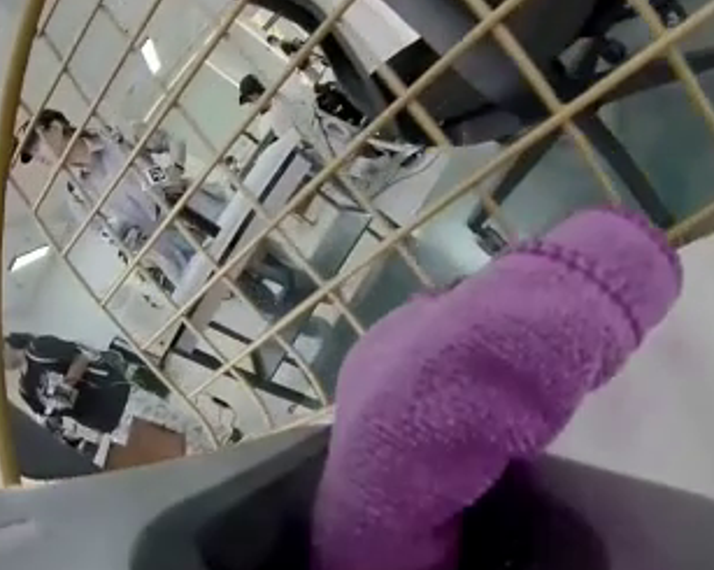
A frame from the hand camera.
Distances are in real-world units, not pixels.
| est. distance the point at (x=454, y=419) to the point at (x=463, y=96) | 45.7 cm |
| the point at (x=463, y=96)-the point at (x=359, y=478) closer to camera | the point at (x=359, y=478) |
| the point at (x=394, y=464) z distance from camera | 7.0 cm |
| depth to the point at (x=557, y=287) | 6.2 cm |
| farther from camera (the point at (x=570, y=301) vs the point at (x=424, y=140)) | the point at (x=424, y=140) |
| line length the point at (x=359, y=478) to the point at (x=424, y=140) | 50.7 cm |
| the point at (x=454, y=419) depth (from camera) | 6.4 cm |
